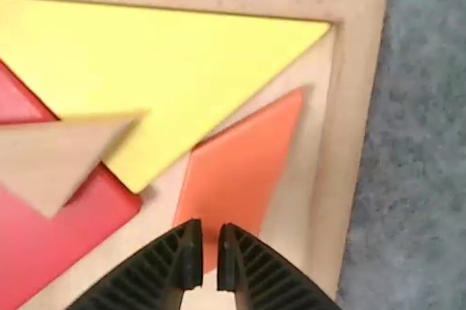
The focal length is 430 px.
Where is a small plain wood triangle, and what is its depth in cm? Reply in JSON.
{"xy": [39, 161], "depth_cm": 11.5}
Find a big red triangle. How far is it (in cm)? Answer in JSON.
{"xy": [9, 224], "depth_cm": 12.4}
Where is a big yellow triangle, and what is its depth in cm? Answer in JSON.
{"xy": [150, 64], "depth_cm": 11.1}
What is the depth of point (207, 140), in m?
0.12
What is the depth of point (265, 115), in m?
0.12
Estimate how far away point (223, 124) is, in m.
0.12
